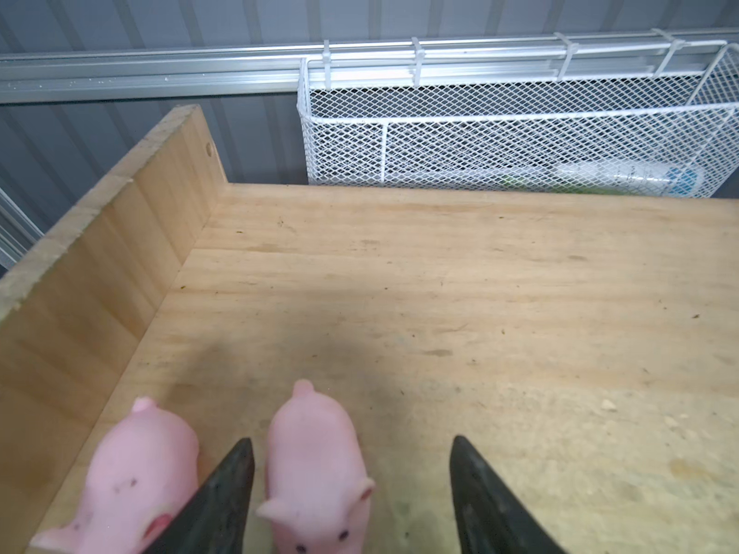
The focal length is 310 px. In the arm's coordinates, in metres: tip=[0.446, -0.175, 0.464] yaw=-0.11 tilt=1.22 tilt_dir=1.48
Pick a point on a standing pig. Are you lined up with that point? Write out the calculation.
Standing pig: at (314, 474)
Spot straight below the gripper: (348, 457)
Error right in the image ~ -0.010 m
Error up in the image ~ -0.005 m
Image right, in the arm's axes = (cos(yaw), sin(yaw)) = (cos(-0.11), sin(-0.11)) = (0.994, -0.110)
Image up, in the arm's axes = (-sin(yaw), cos(yaw)) = (0.110, 0.994)
Move = error right * image right + error up * image up = -0.010 * (0.994, -0.110) + (-0.005) * (0.110, 0.994) = (-0.010, -0.004) m
Target = tip + move = (0.446, -0.175) + (-0.010, -0.004) = (0.436, -0.179) m
Length of the move = sqrt((-0.010)**2 + (-0.004)**2) = 0.011 m
Lined up (within 0.02 m)? 0.011 < 0.02, so yes
